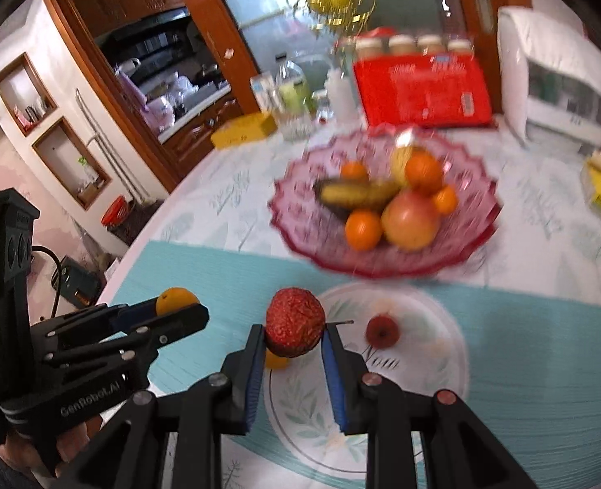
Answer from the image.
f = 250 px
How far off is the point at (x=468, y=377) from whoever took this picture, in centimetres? Estimated at 17.1cm.
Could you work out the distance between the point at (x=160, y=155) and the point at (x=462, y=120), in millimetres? The distance is about 1352mm.
